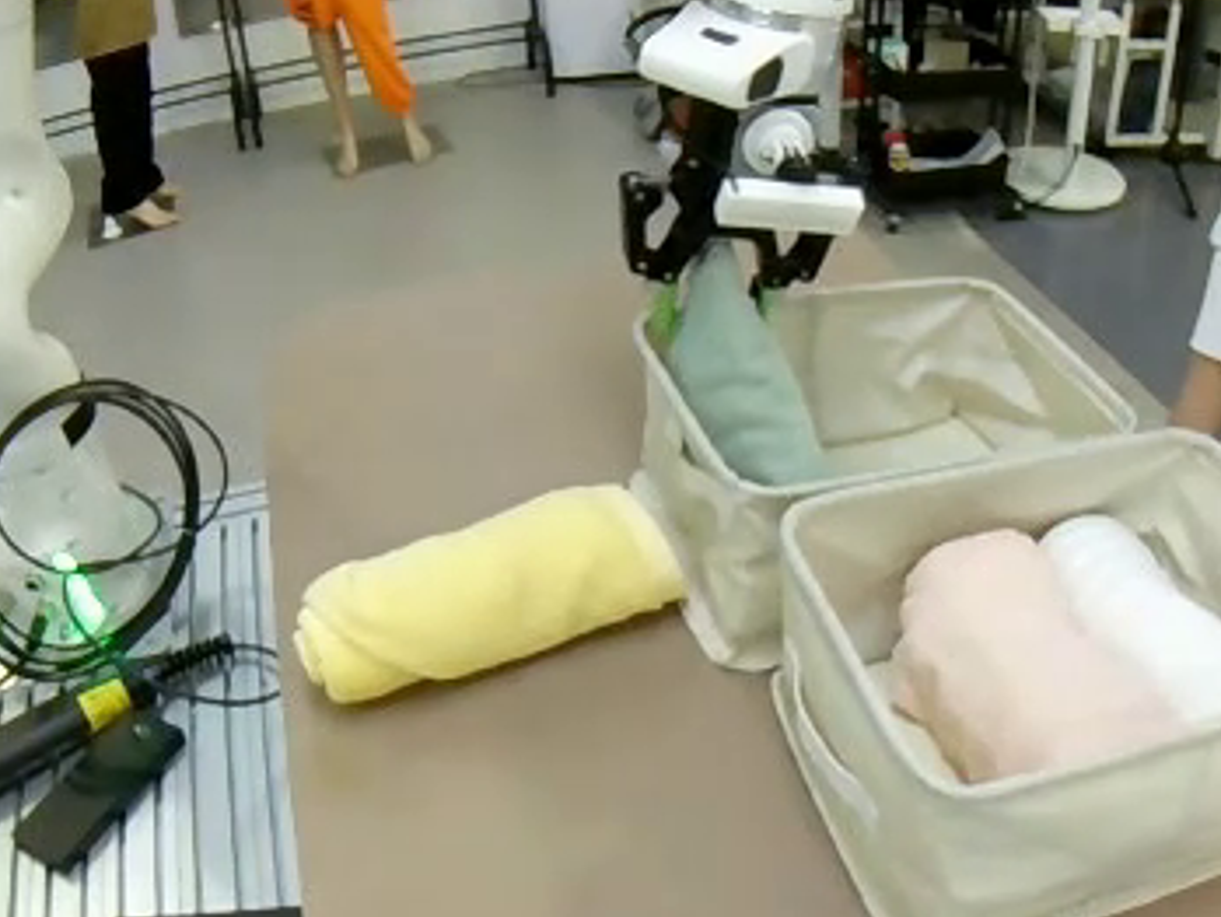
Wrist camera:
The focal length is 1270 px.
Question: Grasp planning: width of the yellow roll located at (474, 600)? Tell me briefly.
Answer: Around 3.3 inches, I'd say.

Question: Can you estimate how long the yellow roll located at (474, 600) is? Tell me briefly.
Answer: Roughly 9.0 inches.

